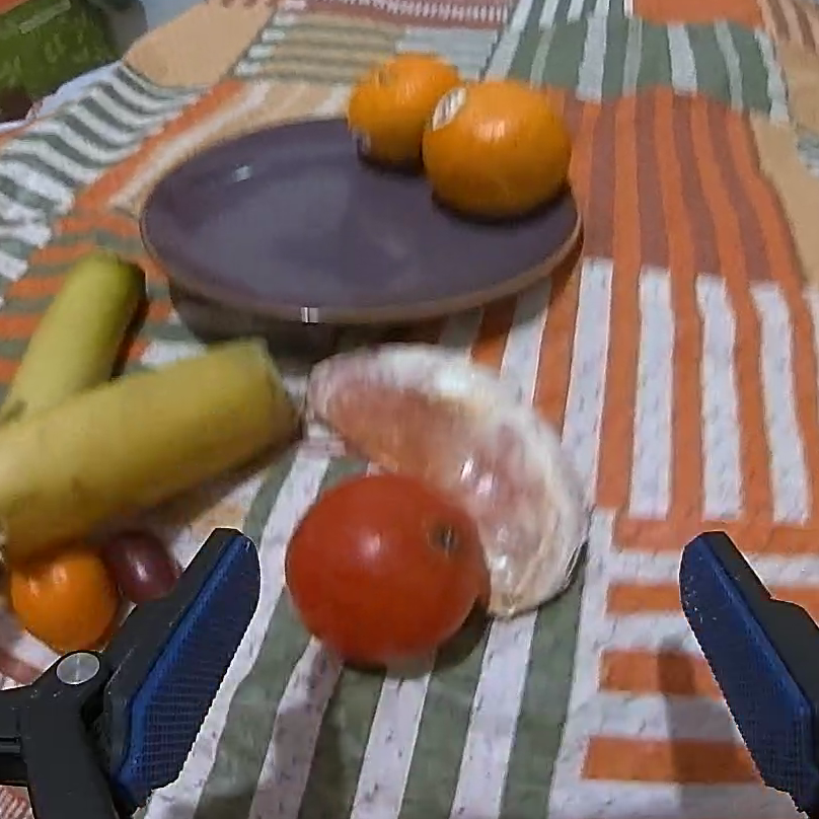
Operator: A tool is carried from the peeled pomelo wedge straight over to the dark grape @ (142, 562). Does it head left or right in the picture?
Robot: Left.
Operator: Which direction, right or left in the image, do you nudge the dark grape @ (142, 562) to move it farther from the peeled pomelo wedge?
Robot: Left.
